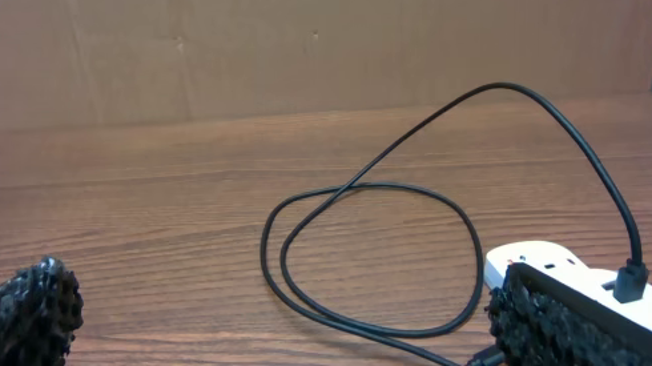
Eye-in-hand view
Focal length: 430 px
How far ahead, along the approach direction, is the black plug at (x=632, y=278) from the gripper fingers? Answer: ~105 mm
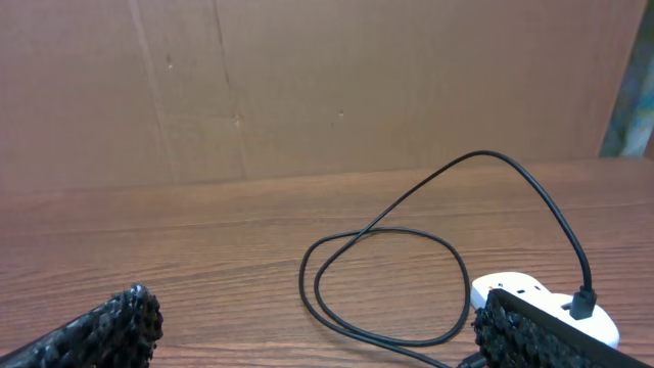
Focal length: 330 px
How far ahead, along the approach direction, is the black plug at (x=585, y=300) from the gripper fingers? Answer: ~105 mm
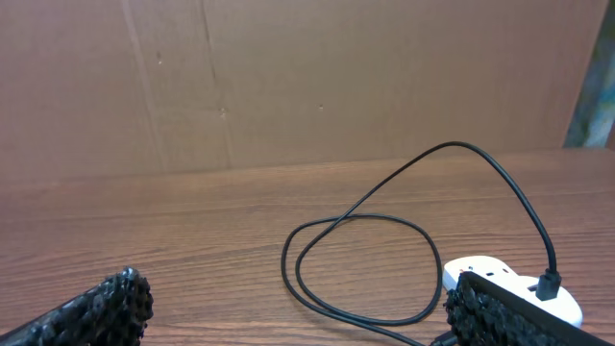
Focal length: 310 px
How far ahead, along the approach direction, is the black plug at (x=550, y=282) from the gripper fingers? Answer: ~105 mm
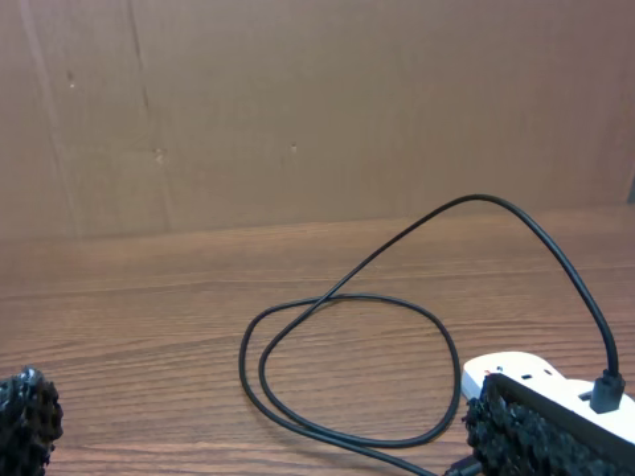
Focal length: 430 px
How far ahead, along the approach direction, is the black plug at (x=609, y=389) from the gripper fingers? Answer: ~105 mm
